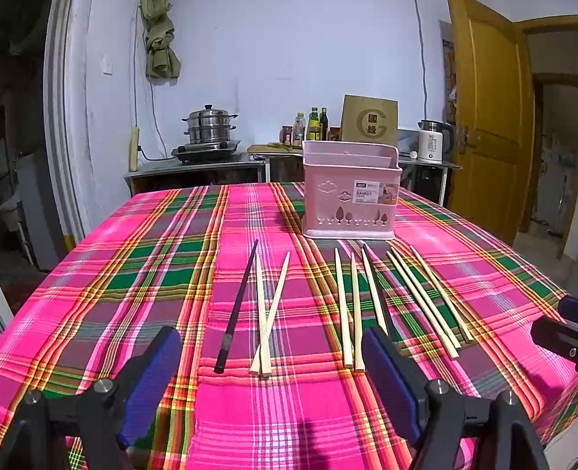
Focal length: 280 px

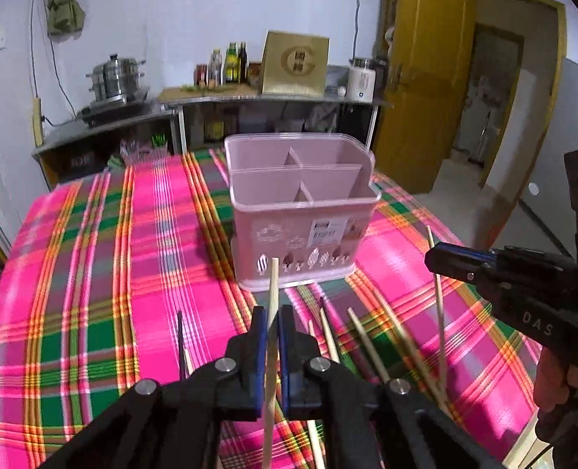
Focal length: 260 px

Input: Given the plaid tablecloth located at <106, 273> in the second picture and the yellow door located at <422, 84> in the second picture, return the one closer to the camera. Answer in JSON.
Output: {"result": "plaid tablecloth"}
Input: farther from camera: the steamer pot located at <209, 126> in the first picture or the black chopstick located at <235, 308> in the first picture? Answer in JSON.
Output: {"result": "steamer pot"}
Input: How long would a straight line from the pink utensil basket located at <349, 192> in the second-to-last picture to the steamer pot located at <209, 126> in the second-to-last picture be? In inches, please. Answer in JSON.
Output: {"result_in": 47.5}
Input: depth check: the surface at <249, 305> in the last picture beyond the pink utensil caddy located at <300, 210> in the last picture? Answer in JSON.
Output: {"result": true}
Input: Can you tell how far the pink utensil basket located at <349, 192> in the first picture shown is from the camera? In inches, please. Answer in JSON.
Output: {"result_in": 15.3}
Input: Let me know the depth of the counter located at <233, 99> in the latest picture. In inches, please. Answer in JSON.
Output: {"result_in": 38.4}
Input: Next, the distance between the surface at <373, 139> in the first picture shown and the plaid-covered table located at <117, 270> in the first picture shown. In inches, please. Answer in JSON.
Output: {"result_in": 51.4}
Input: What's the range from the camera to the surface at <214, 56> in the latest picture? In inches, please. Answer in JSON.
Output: {"result_in": 45.8}
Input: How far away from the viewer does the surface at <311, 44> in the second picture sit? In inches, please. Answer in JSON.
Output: {"result_in": 36.5}
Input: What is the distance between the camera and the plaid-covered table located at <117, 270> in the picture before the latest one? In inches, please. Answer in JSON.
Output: {"result_in": 12.4}
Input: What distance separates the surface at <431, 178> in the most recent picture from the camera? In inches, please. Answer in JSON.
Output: {"result_in": 76.8}
